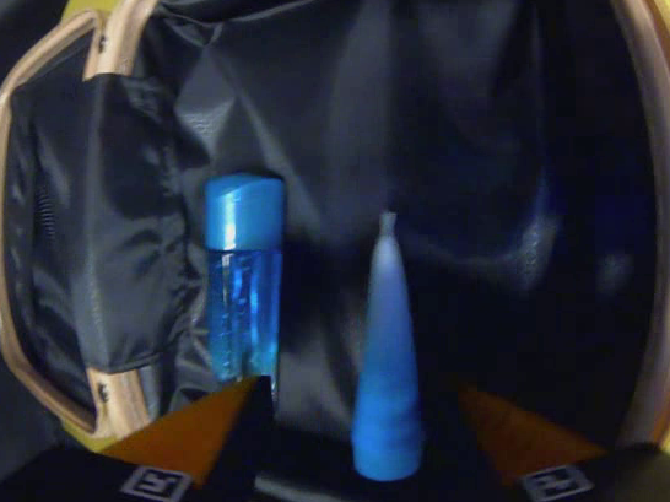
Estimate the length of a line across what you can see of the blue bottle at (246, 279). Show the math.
Real span: about 3.4 cm
Edge pixels: (207, 279), (280, 279)
Span in pixels = 280 - 207 = 73 px
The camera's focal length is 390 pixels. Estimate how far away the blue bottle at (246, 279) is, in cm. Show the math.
Distance = focal length * real span / span in pixels = 390 * 3.4 / 73 = 18.2 cm
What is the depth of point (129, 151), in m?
0.164
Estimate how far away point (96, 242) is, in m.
0.151
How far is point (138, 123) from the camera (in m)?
0.167
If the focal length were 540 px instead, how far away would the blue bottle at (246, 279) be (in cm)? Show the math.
Distance = focal length * real span / span in pixels = 540 * 3.4 / 73 = 25.2 cm
